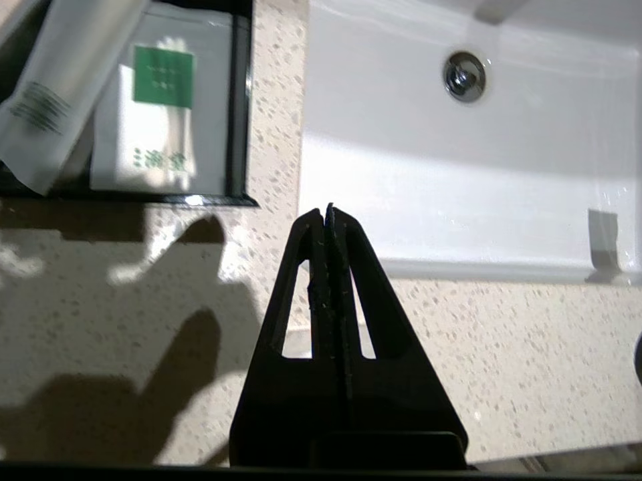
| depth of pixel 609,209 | 56.3 centimeters. |
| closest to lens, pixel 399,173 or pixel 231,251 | Pixel 231,251. |
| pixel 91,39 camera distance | 19.3 centimeters. |
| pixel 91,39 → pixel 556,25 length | 49.1 centimeters. |
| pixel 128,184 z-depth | 21.1 centimeters. |
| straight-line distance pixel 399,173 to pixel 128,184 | 31.1 centimeters. |
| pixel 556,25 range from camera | 49.4 centimeters. |
